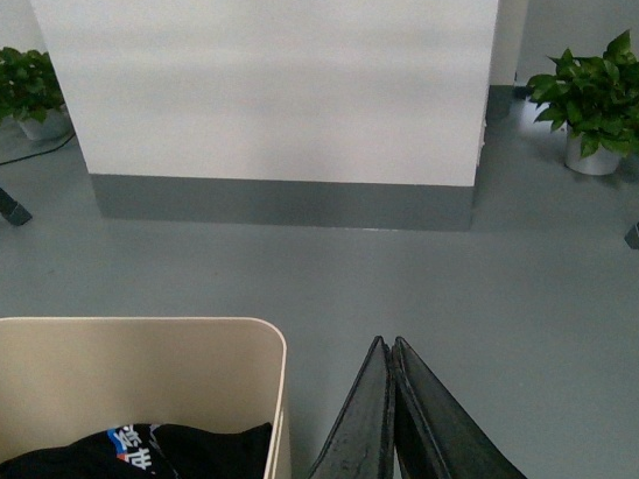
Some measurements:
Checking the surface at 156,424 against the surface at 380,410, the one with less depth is the surface at 380,410.
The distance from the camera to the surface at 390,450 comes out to 7.2 cm.
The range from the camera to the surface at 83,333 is 49.9 cm.
